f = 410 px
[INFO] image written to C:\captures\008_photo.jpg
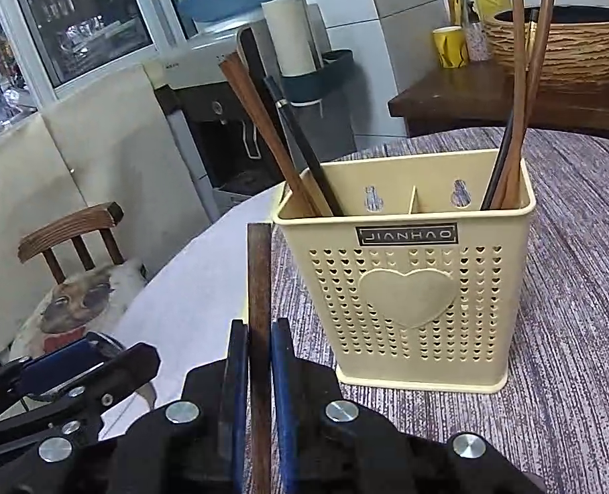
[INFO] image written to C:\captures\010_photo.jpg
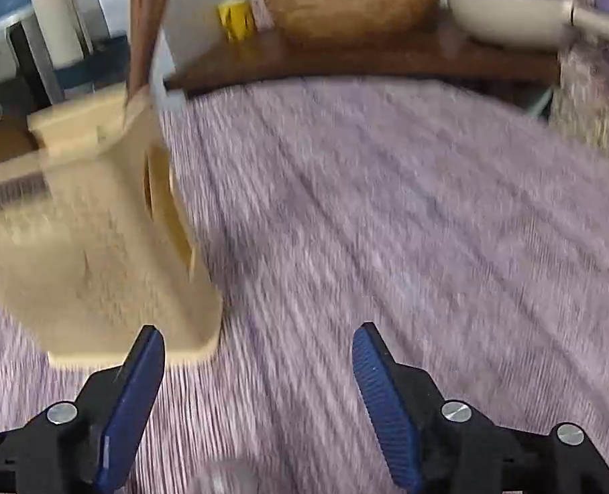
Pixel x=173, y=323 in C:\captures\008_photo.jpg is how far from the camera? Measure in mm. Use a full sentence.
Looking through the camera, pixel x=173, y=323 in C:\captures\008_photo.jpg is about 426 mm away.

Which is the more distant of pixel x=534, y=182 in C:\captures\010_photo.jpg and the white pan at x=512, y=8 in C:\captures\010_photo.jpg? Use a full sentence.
Between the white pan at x=512, y=8 in C:\captures\010_photo.jpg and pixel x=534, y=182 in C:\captures\010_photo.jpg, the one that lies farther from the camera is the white pan at x=512, y=8 in C:\captures\010_photo.jpg.

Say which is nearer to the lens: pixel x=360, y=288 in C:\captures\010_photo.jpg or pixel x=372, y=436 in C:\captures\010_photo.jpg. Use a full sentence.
Of the two, pixel x=360, y=288 in C:\captures\010_photo.jpg and pixel x=372, y=436 in C:\captures\010_photo.jpg, the one nearest the camera is pixel x=372, y=436 in C:\captures\010_photo.jpg.

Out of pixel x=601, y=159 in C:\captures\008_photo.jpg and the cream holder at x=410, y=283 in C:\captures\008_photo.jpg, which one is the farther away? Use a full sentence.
Comparing the cream holder at x=410, y=283 in C:\captures\008_photo.jpg and pixel x=601, y=159 in C:\captures\008_photo.jpg, the more distant object is pixel x=601, y=159 in C:\captures\008_photo.jpg.

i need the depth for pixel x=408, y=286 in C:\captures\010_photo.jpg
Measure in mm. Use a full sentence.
The image puts pixel x=408, y=286 in C:\captures\010_photo.jpg at a depth of 266 mm.

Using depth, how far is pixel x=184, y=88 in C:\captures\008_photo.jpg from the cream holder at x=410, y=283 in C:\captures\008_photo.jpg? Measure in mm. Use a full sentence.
Measured in 3D, the distance from pixel x=184, y=88 in C:\captures\008_photo.jpg to the cream holder at x=410, y=283 in C:\captures\008_photo.jpg is 895 mm.

